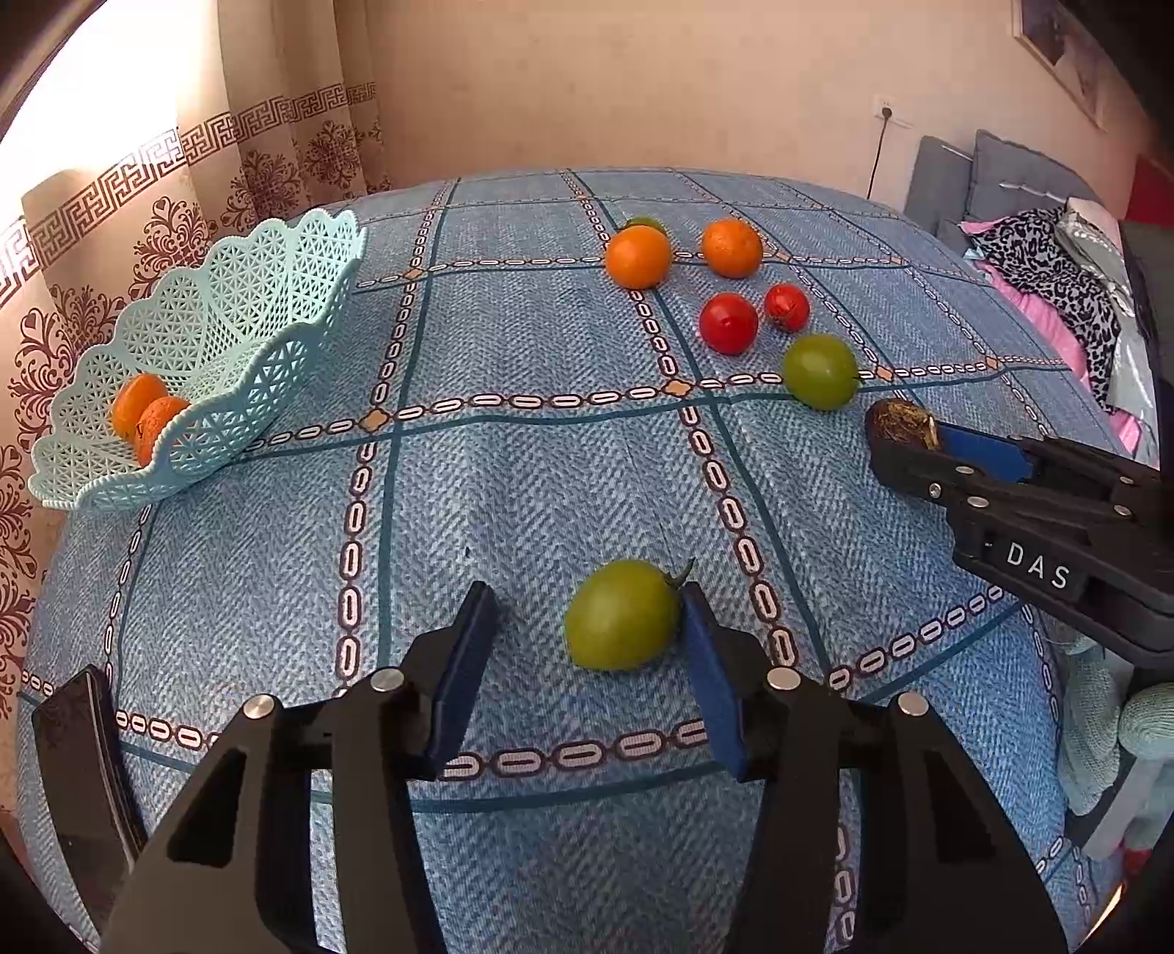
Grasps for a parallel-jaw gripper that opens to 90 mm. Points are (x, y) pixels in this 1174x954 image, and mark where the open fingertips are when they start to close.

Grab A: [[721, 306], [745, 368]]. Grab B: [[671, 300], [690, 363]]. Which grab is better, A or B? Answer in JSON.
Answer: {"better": "A", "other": "misses"}

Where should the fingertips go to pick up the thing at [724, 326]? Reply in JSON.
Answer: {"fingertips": [[703, 301], [748, 373]]}

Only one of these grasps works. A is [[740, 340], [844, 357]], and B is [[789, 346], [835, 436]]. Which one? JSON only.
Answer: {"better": "B", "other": "misses"}

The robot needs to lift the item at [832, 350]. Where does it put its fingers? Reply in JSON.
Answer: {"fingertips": [[791, 338], [847, 449]]}

